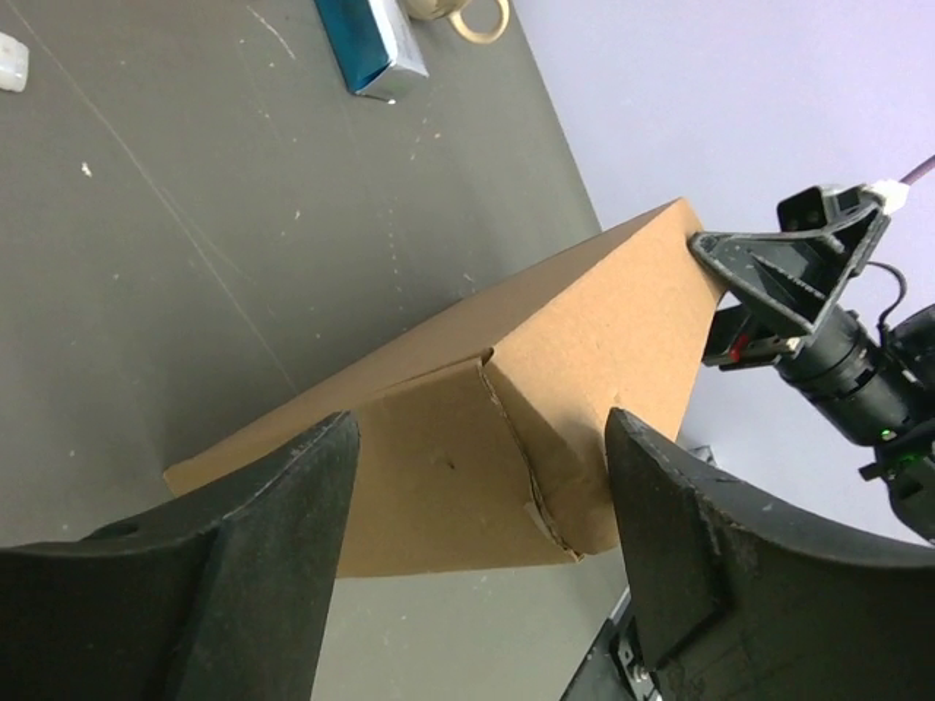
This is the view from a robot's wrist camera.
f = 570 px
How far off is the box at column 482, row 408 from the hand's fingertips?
~0.6 centimetres.

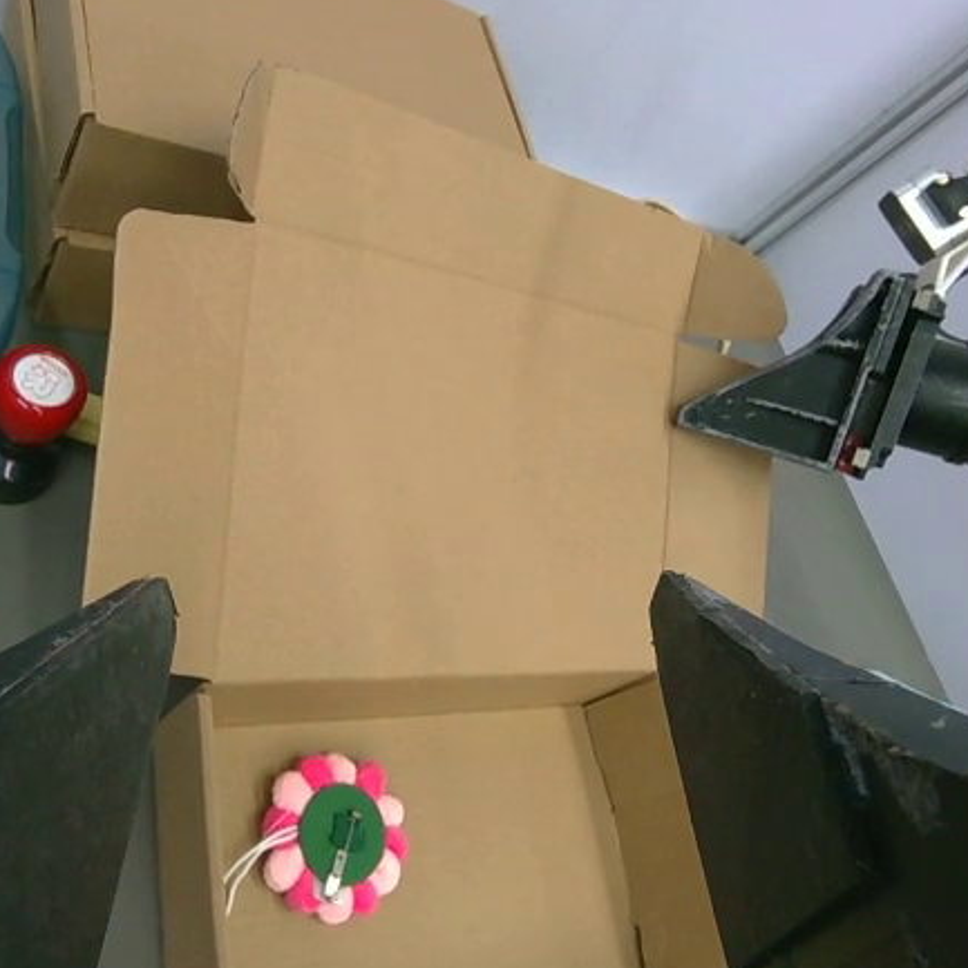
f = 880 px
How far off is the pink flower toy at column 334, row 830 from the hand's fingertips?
~26.8 centimetres.

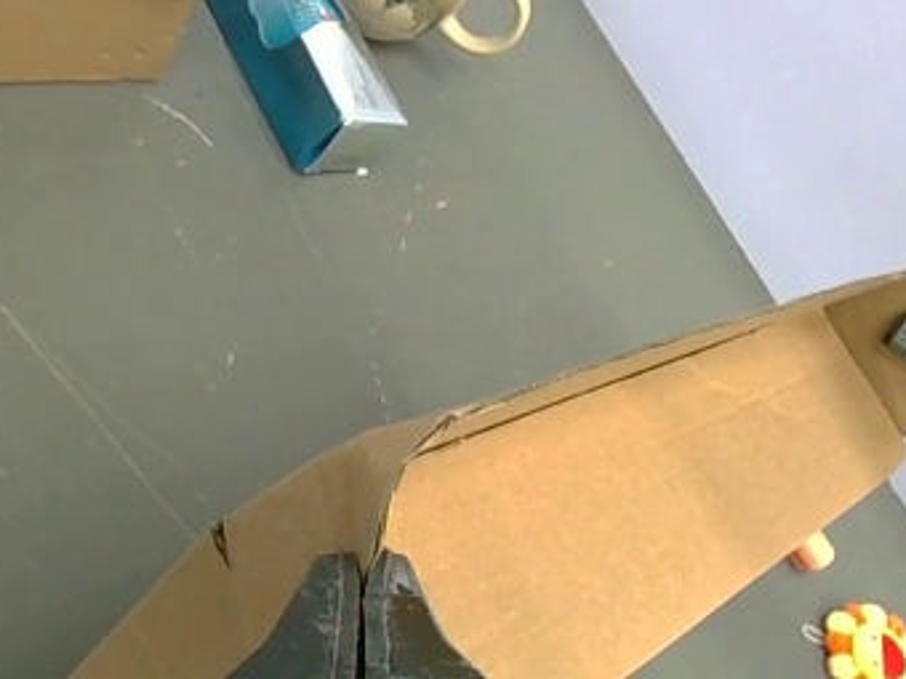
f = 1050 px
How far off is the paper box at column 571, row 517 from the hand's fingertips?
~9.4 centimetres.

